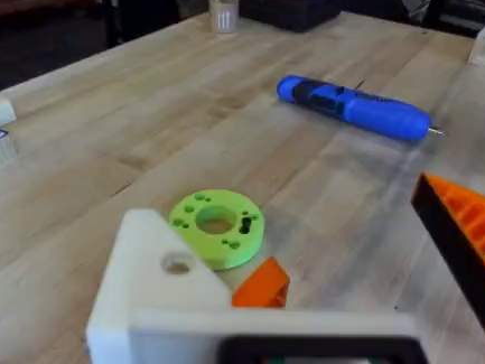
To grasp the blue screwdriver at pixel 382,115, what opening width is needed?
1.7 inches
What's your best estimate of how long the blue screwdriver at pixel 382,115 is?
9.0 inches
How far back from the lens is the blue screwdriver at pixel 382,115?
20.0 inches
